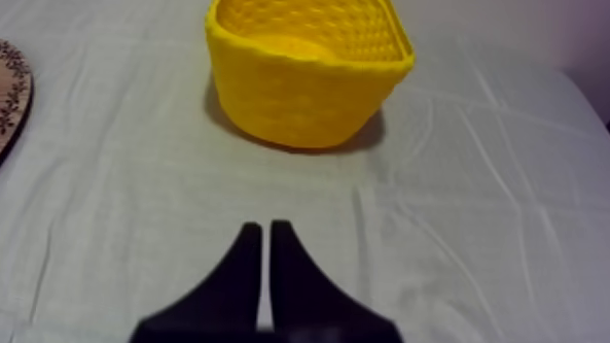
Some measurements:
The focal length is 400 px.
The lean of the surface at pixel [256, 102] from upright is 10°.
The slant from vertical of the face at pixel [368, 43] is 12°.
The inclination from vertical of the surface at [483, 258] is 90°.
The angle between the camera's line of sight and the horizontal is 47°.
